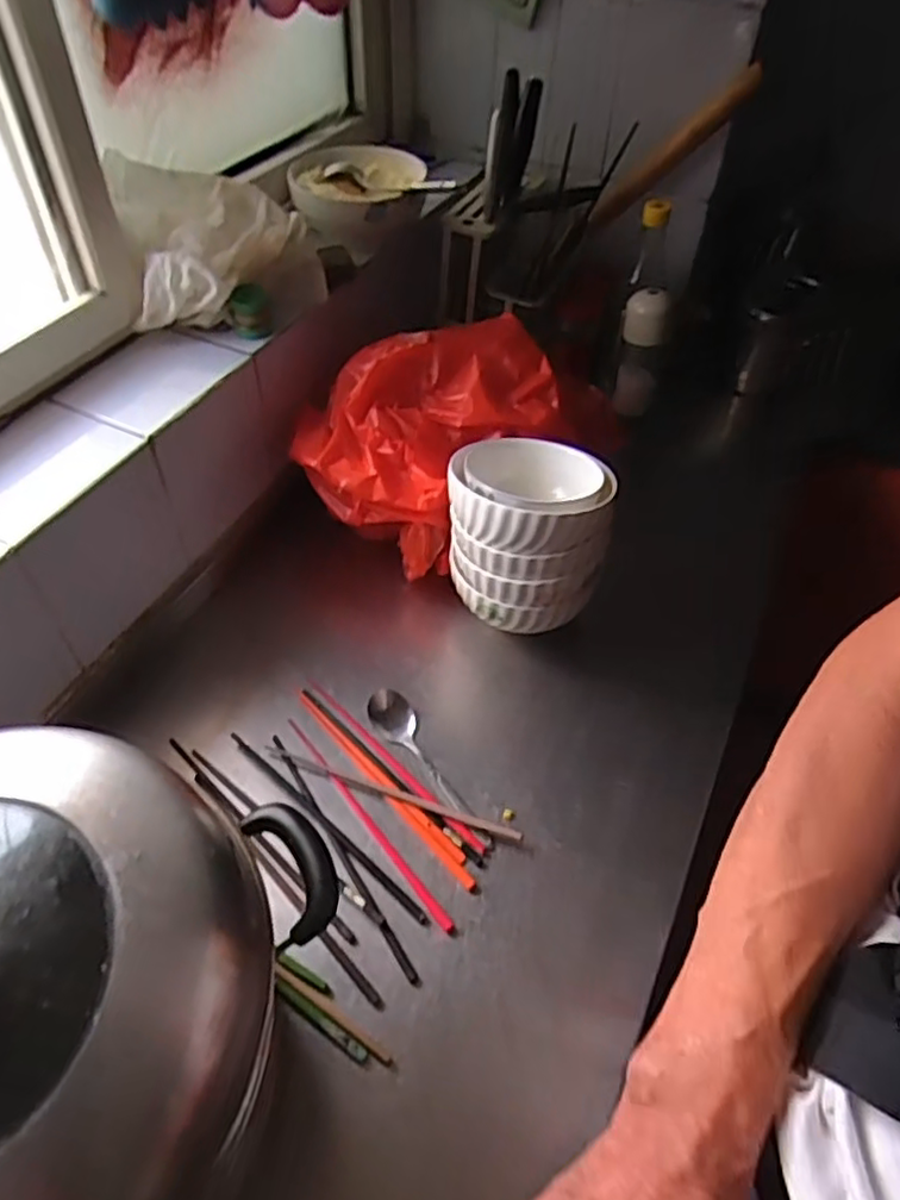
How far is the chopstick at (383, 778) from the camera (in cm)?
67.2
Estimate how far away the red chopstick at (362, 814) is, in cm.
64.9
